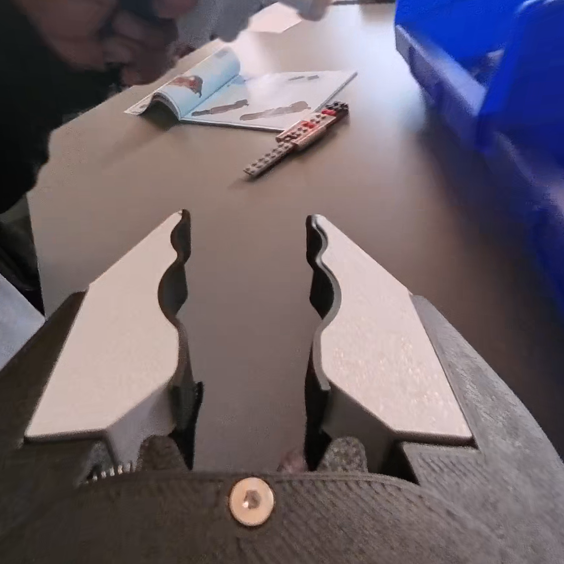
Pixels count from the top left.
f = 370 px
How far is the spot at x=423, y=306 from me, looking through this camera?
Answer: 9.5cm
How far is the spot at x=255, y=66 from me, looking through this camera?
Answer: 51.3cm
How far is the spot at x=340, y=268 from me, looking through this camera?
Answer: 10.5cm
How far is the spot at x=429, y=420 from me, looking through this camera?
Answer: 7.1cm
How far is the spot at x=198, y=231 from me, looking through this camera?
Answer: 29.7cm
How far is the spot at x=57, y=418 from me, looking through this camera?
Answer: 6.3cm
